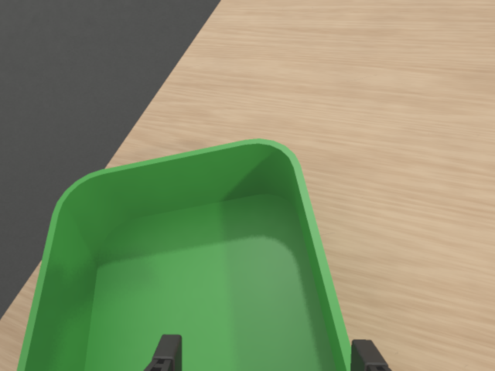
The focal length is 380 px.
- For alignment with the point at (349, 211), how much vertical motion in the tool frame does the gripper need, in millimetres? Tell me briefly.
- I'd say 28 millimeters up.
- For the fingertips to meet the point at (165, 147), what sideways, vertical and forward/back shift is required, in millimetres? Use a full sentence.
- The move is 97 millimeters left, 85 millimeters up and 289 millimeters forward.
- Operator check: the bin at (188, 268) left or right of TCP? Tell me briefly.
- Confirmed: left.
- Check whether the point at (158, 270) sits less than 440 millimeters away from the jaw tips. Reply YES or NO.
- YES
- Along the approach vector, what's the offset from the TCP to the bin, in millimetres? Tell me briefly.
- About 180 millimeters along the axis.
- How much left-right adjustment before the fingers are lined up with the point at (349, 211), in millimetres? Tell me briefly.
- For the point at (349, 211): 85 millimeters right.
